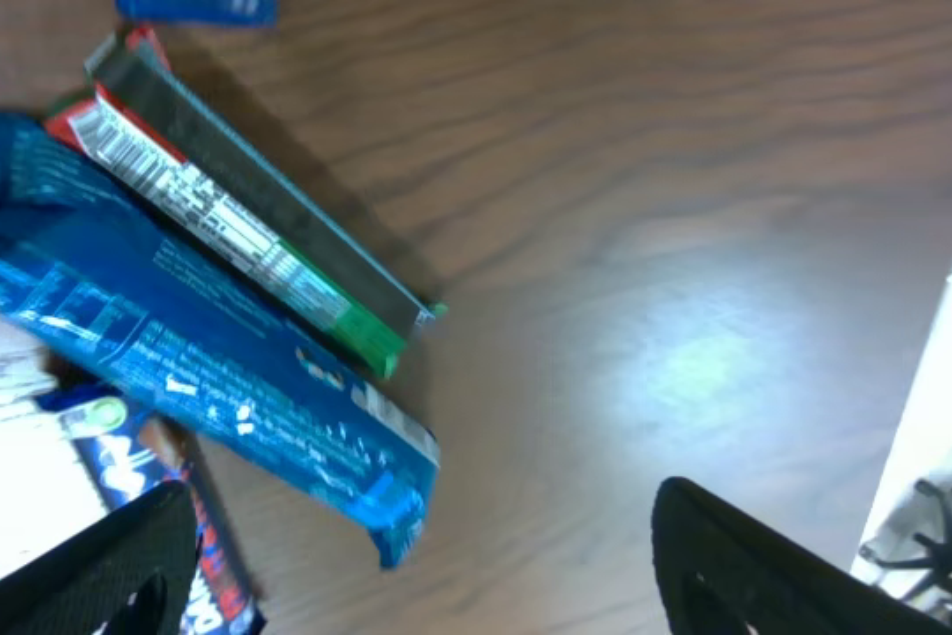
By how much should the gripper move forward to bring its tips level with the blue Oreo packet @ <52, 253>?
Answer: ~2.4 in
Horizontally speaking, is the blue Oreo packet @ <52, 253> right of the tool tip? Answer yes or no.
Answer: no
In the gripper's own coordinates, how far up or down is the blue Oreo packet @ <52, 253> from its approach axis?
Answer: 1.1 in up
